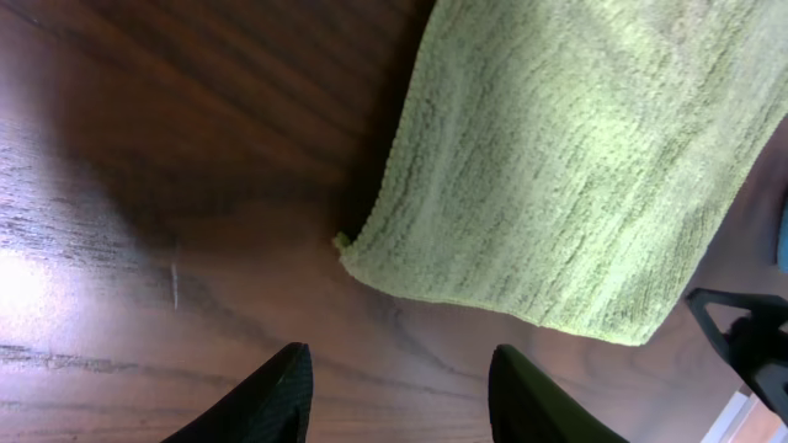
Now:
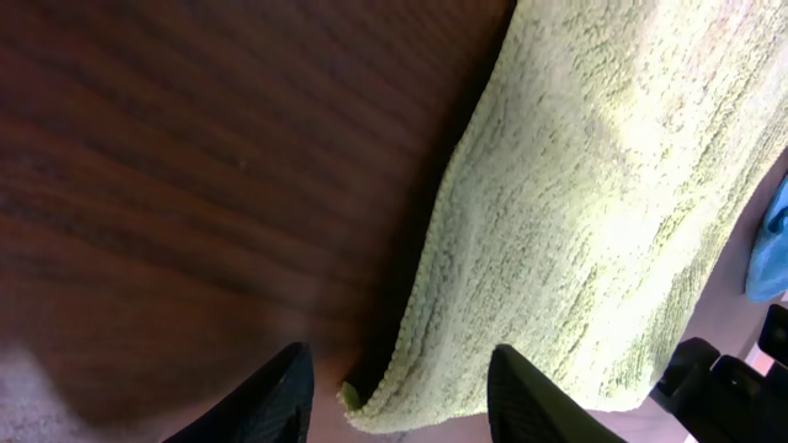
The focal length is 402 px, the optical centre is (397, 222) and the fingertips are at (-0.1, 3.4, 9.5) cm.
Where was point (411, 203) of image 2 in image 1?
[399, 59]
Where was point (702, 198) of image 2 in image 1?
[709, 123]
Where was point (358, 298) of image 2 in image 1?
[352, 144]
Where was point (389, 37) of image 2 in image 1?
out of view
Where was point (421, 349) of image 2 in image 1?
[405, 188]
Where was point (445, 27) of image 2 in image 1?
out of view
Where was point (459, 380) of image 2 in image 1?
[452, 262]
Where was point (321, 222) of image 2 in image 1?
[317, 59]
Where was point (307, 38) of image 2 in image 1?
out of view
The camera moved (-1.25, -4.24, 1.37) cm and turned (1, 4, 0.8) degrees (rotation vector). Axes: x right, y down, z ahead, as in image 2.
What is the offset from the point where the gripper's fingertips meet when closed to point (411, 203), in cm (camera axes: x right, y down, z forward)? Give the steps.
In image 1: (399, 59)
Lens distortion: small
Corrected for the turn = (399, 59) rotated by (-1, -4, -0.8) degrees = (369, 67)
Parallax in y = 67 - 203 = -136 px
Pixels from centre = 67 - 222 = -155 px
Depth = (focal length × move down - pixels from centre × move ahead) / parallax = (402 × (-4.24) - (-155) × 1.37) / (-136) = (-1704.48 - (-212.35)) / (-136) = -1492.13 / (-136) = 11.0 cm
Right of the camera = (x - centre x) × depth / focal length = (411 - 397) × 11.0 / 402 = 0.4 cm
Down from the camera = (y - centre y) × depth / focal length = (203 - 222) × 11.0 / 402 = -0.5 cm
Offset = (right, down, depth) - fingertips = (0.4, -0.5, 11.0) - (-0.1, 3.4, 9.5) = (0.5, -3.9, 1.5) cm
Between the fingers? no
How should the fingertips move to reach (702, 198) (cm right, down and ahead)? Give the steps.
In image 1: (709, 123)
Lens distortion: small
Corrected for the turn = (709, 123) rotated by (-1, -4, -0.8) degrees = (664, 131)
Parallax in y = 131 - 198 = -67 px
Pixels from centre = 131 - 222 = -91 px
Depth = (focal length × move down - pixels from centre × move ahead) / parallax = (402 × (-4.24) - (-91) × 1.37) / (-67) = (-1704.48 - (-124.67)) / (-67) = -1579.81 / (-67) = 23.6 cm
Right of the camera ≈ 18.2 cm
Down from the camera ≈ -1.4 cm
Offset = (right, down, depth) - fingertips = (18.2, -1.4, 23.6) - (-0.1, 3.4, 9.5) = (18.3, -4.8, 14.1) cm
Between the fingers? no
